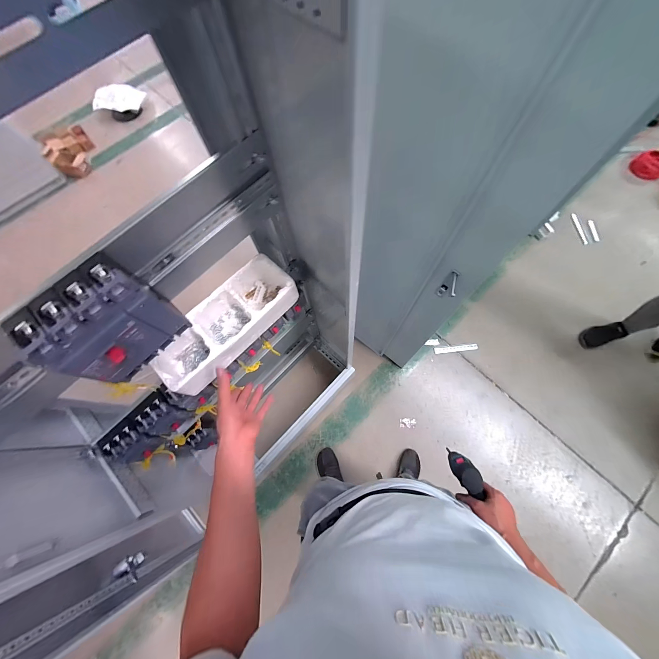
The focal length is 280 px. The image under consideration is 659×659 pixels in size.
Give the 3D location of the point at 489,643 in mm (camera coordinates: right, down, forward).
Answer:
(112, 221, 197)

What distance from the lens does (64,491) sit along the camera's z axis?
0.58 metres

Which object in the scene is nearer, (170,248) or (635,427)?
(170,248)

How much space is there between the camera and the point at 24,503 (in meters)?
0.52

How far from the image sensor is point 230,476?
17.55 inches

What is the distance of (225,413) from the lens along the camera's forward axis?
0.49 metres

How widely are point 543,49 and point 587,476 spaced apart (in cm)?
165.2

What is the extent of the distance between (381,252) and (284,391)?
91.5 centimetres

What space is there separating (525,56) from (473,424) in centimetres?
138.5

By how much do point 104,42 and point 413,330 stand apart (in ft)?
3.97

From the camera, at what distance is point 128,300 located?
0.37m

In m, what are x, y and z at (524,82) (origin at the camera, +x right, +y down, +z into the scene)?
(0.350, -0.442, 0.502)

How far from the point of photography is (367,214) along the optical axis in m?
0.88

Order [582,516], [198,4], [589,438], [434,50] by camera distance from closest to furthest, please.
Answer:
[198,4]
[434,50]
[582,516]
[589,438]

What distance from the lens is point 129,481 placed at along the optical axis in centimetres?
67.3

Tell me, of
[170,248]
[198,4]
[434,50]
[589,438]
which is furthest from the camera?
[589,438]

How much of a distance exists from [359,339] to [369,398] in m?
0.32

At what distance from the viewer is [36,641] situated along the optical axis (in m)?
0.43

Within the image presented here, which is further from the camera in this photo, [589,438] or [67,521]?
[589,438]

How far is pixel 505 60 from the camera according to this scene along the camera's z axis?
1.679 ft

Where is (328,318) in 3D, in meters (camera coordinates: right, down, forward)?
(-0.005, -0.047, 1.235)

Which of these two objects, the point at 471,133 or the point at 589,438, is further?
the point at 589,438

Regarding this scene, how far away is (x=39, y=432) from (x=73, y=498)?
0.16 metres
